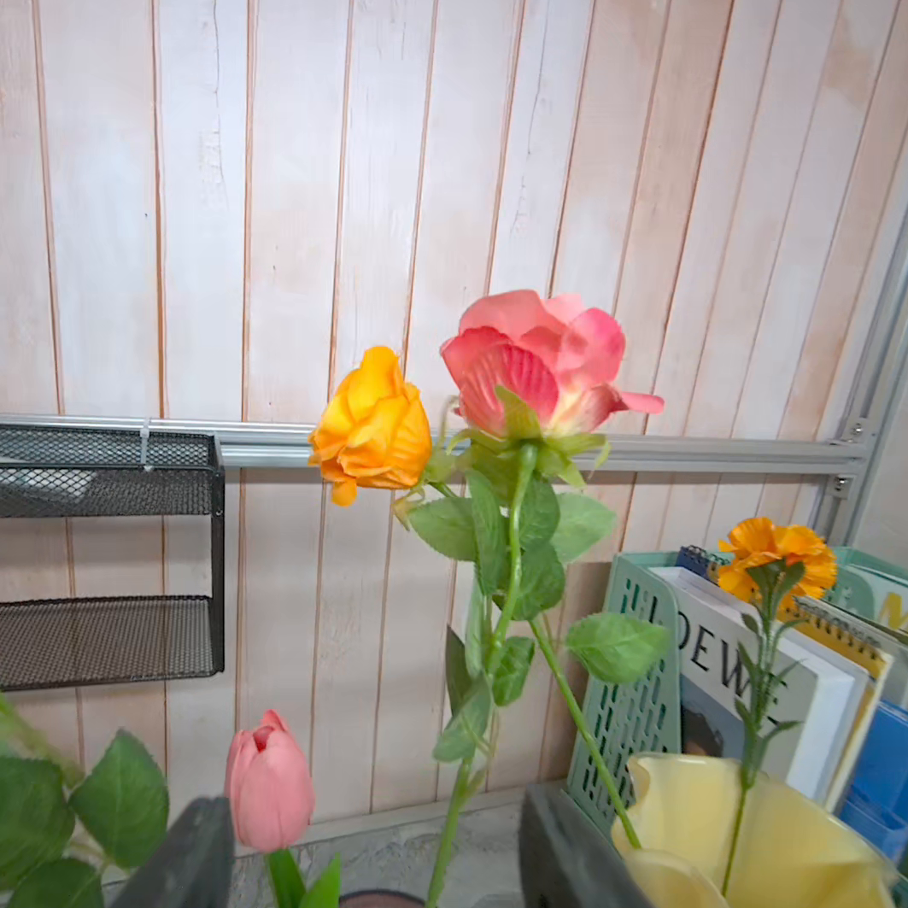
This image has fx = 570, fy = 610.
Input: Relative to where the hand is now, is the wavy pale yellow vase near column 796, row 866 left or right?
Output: Right
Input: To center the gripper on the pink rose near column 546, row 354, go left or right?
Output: Right
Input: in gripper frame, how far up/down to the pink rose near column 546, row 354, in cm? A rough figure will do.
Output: Up by 4 centimeters
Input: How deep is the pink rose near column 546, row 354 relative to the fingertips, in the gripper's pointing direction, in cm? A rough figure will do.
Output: 12 centimeters
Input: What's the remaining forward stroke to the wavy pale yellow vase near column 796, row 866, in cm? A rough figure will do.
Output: 15 centimeters
